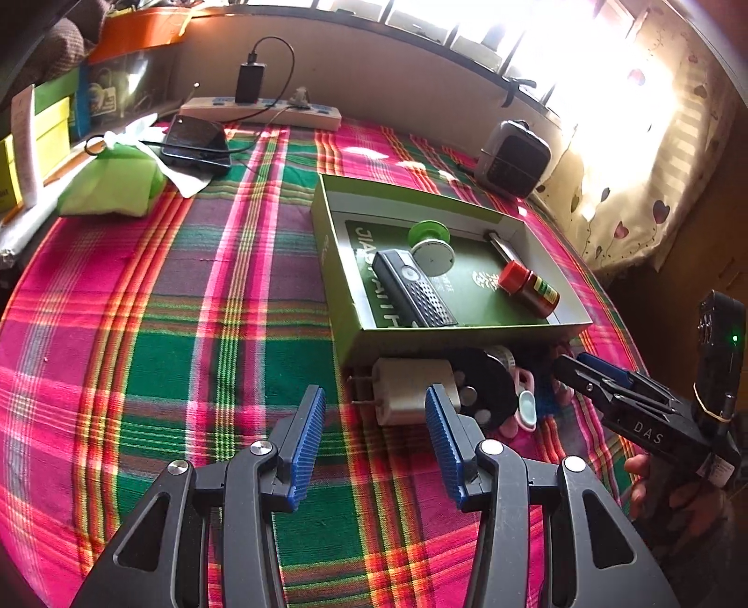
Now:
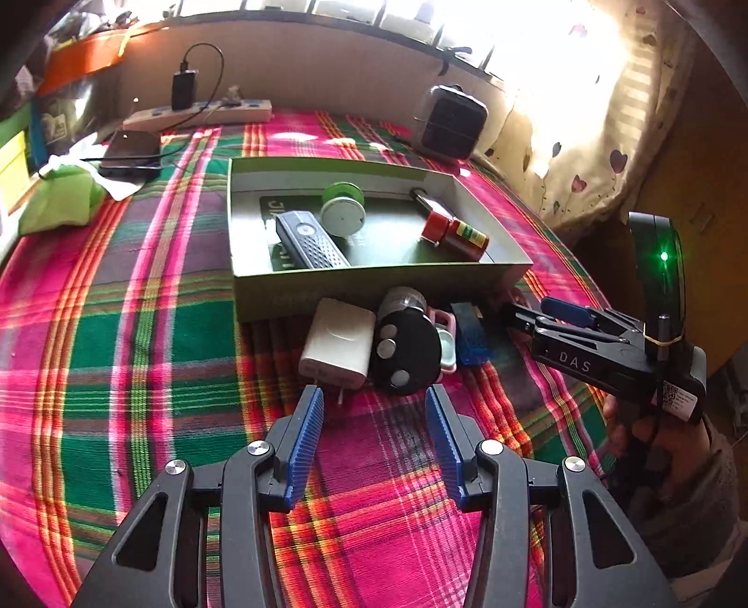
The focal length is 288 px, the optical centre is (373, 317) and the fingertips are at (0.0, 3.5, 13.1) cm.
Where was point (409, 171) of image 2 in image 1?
[486, 212]
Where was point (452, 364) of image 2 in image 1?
[534, 424]
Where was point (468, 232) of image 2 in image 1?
[543, 288]
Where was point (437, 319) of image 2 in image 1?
[520, 378]
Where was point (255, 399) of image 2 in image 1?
[360, 450]
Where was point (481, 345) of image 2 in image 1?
[550, 402]
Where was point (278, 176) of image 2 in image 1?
[363, 200]
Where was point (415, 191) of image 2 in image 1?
[490, 233]
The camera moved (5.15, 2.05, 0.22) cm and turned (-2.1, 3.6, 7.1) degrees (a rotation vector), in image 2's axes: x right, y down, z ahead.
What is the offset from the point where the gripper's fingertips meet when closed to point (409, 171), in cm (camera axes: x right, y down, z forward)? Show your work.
In image 1: (486, 212)
Lens distortion: too large to triangulate
Depth ≈ 27.7 cm
Right of the camera ≈ 3.8 cm
Down from the camera ≈ -15.6 cm
From the fingertips = (right, down, depth) - fingertips = (3.8, -15.6, 27.7) - (0.0, 3.5, 13.1) = (3.8, -19.1, 14.6) cm
Between the fingers? no
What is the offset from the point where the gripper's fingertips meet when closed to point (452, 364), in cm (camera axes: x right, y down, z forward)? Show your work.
In image 1: (534, 424)
Lens distortion: too large to triangulate
Depth ≈ 15.2 cm
Right of the camera ≈ 4.4 cm
Down from the camera ≈ 2.5 cm
From the fingertips = (right, down, depth) - fingertips = (4.4, 2.5, 15.2) - (0.0, 3.5, 13.1) = (4.4, -1.0, 2.1) cm
Between the fingers? no
